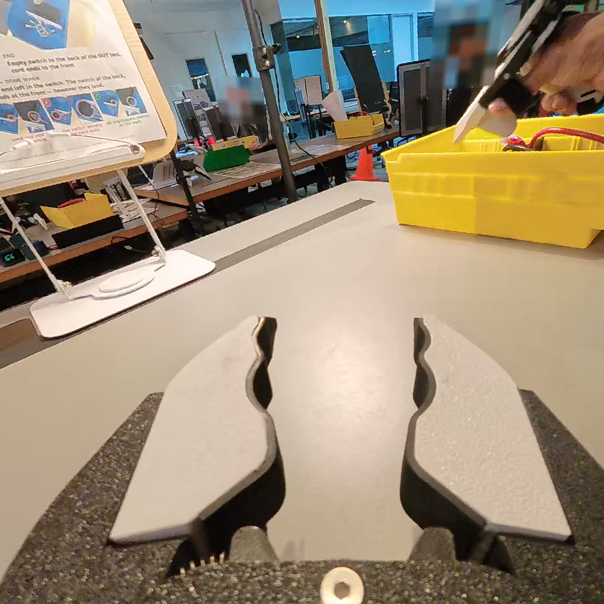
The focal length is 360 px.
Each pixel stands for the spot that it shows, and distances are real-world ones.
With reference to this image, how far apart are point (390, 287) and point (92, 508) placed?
36.4cm

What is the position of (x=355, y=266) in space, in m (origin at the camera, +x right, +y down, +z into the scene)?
(0.074, -0.041, 0.467)

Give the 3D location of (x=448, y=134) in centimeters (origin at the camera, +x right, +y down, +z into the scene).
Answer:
(24.9, -27.1, 60.7)

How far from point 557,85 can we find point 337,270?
308 millimetres

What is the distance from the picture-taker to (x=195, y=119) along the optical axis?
388.6 cm

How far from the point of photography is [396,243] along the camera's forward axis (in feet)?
1.660

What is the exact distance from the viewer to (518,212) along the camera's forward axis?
1.354 feet

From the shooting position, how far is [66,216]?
182.9 centimetres

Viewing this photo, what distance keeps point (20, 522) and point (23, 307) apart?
1.393 ft

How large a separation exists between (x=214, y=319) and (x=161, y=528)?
365mm

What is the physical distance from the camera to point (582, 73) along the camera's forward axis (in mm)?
364

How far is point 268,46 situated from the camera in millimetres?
759

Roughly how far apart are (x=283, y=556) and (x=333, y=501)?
3.8cm

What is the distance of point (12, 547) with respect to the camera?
21.7 cm

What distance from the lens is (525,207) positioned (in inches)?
15.91

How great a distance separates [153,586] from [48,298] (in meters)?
0.622

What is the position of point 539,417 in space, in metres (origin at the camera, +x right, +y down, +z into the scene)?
(0.055, 0.027, 0.073)

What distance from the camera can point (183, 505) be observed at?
2.49 inches
